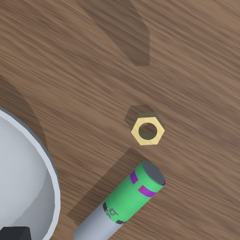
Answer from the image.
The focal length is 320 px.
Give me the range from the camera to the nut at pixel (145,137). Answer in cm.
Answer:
The depth is 17.9 centimeters.
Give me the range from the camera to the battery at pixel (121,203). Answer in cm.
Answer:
The depth is 18.1 centimeters.
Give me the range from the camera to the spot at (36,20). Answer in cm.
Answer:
The depth is 16.9 centimeters.
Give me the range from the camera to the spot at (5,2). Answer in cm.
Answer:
The depth is 16.8 centimeters.
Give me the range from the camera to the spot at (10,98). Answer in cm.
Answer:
The depth is 18.6 centimeters.
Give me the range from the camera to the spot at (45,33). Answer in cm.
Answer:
The depth is 17.1 centimeters.
